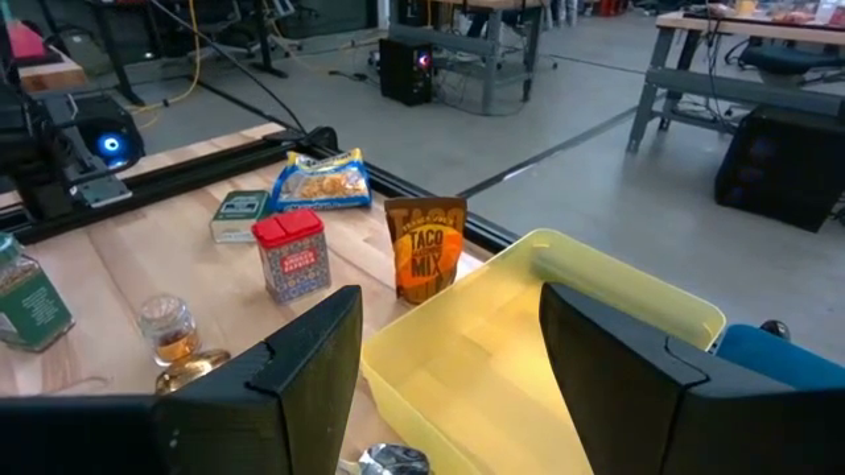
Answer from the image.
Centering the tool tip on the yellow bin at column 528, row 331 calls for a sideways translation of 4 inches right.
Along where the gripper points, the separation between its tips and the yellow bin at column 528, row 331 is 11 inches.
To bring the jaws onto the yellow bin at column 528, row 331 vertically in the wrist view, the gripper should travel 7 inches down.
